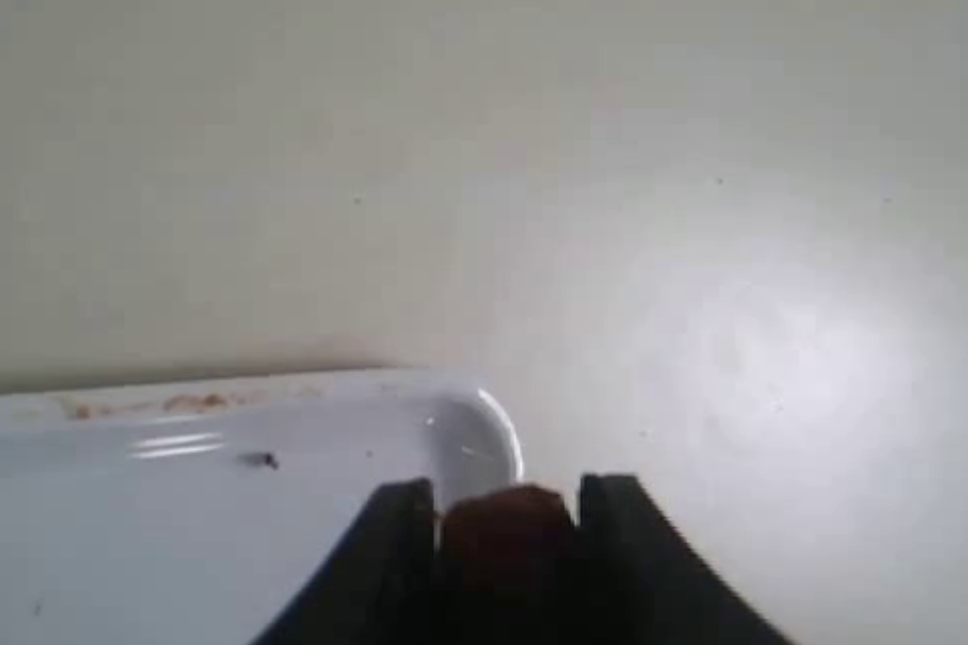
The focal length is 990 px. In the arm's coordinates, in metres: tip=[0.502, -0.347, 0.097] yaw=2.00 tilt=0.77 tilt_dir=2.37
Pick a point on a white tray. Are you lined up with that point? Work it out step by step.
White tray: at (45, 539)
Where the gripper would land if it went straight down: (503, 552)
Gap right in the image ≈ -0.018 m
Gap up in the image ≈ -0.024 m
Image right, in the arm's axes = (cos(yaw), sin(yaw)) = (cos(2.00), sin(2.00)) = (-0.416, 0.909)
Image up, in the arm's axes = (-sin(yaw), cos(yaw)) = (-0.909, -0.416)
Move = gap right × image right + gap up × image up = -0.018 × (-0.416, 0.909) + (-0.024) × (-0.909, -0.416) = (0.029, -0.006) m
Target = tip + move = (0.502, -0.347) + (0.029, -0.006) = (0.531, -0.353) m
Length of the move = √(0.029² + (-0.006)²) = 0.030 m
Lined up (within 0.02 m)? 0.030 ≥ 0.02, so no
